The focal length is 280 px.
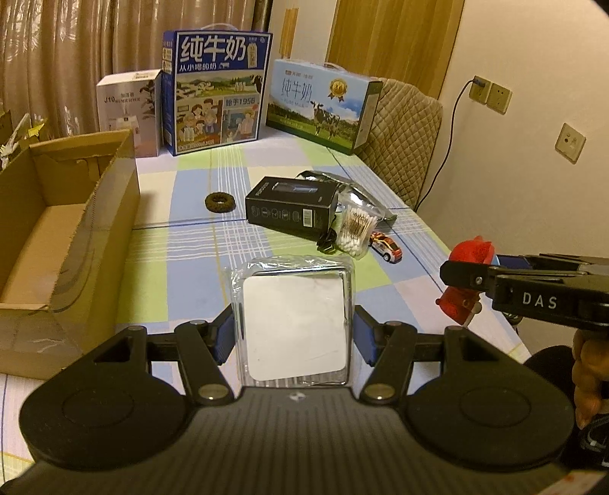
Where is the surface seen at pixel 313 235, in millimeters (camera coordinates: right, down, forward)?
(23, -7, 421)

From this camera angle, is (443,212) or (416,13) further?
(443,212)

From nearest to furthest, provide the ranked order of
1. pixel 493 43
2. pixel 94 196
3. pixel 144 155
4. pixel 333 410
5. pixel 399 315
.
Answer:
pixel 333 410
pixel 94 196
pixel 399 315
pixel 144 155
pixel 493 43

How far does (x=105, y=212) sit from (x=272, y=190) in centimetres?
24.4

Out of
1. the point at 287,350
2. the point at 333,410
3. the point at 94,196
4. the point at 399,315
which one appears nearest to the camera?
the point at 333,410

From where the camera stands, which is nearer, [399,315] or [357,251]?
[399,315]

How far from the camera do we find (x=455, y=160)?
91.9cm

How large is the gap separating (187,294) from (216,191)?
0.233 meters

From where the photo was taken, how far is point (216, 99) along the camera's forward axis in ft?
1.791

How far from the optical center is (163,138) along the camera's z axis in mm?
593

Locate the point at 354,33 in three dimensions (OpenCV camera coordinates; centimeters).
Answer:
(17.4, -62.8, 68.0)

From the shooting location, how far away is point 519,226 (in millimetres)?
702

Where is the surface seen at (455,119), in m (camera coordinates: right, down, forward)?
(0.590, -0.453, 0.877)

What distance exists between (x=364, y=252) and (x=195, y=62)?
0.484 metres

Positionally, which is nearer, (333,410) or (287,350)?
(333,410)

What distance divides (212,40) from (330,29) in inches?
16.32

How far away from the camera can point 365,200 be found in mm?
465

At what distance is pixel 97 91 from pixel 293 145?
49.3 centimetres

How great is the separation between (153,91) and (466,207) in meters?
1.026

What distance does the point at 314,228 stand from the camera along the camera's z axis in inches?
16.15

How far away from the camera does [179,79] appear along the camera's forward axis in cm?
46.3

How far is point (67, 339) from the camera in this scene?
0.486 ft

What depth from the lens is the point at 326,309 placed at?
0.137m
